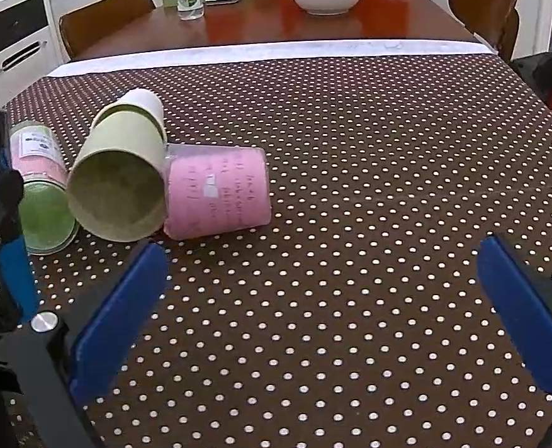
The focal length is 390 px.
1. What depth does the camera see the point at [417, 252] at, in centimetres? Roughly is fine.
Around 24 cm.
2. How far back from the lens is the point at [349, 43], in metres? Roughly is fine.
Around 0.57 m.
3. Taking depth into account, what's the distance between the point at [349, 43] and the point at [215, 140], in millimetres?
Around 340 mm.
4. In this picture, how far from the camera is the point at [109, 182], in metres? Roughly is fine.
Around 0.28 m.
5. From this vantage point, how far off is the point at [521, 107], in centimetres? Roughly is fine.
Around 35 cm.
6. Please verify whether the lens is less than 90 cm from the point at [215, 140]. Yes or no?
Yes.
